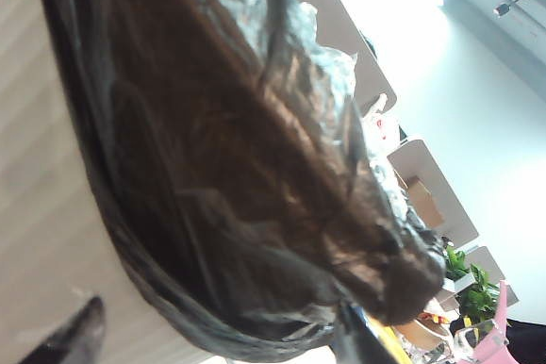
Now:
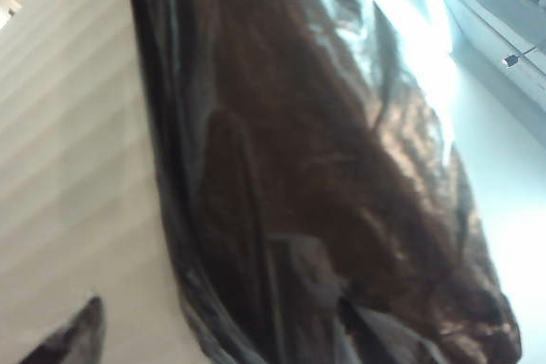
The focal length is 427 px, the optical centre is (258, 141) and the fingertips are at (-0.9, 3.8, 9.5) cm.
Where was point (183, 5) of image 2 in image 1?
out of view
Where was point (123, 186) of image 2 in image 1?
[55, 158]
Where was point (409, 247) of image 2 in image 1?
[299, 191]
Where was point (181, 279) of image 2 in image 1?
[114, 239]
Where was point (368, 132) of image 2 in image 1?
[251, 91]
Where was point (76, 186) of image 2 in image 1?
[15, 162]
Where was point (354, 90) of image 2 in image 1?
[237, 53]
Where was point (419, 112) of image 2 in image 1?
[303, 70]
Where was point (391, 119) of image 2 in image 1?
[275, 77]
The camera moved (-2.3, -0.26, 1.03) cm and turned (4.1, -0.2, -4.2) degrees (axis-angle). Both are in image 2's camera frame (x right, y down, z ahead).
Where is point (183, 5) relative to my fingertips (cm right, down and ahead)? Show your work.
In image 1: out of view, so can't triangulate
Depth: about 9.3 cm
Right of the camera = (x - centre x) * depth / focal length = (183 - 258) * 9.3 / 427 = -1.6 cm
Down from the camera = (y - centre y) * depth / focal length = (5 - 141) * 9.3 / 427 = -3.0 cm
From the fingertips = (right, down, depth) - fingertips = (-1.6, -3.0, 9.3) - (-0.9, 3.8, 9.5) = (-0.7, -6.8, -0.2) cm
Is that point where the fingertips would close? no
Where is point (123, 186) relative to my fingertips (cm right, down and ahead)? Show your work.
In image 1: (55, 158)
Lens distortion: small
Without the rotation = (55, 158) rotated by (-4.1, 0.2, 4.2) degrees = (54, 174)
Shift in x = 54 - 123 = -69 px
Pixels from centre = 54 - 258 = -204 px
Depth = (focal length * move right - pixels from centre * move ahead) / shift = (427 * (-2.3) - (-204) * 1.03) / (-69) = (-982.1 - (-210.12)) / (-69) = -771.98 / (-69) = 11.2 cm
Right of the camera = (x - centre x) * depth / focal length = (123 - 258) * 11.2 / 427 = -3.5 cm
Down from the camera = (y - centre y) * depth / focal length = (186 - 141) * 11.2 / 427 = 1.2 cm
From the fingertips = (right, down, depth) - fingertips = (-3.5, 1.2, 11.2) - (-0.9, 3.8, 9.5) = (-2.6, -2.6, 1.7) cm
Is that point where the fingertips would close? no
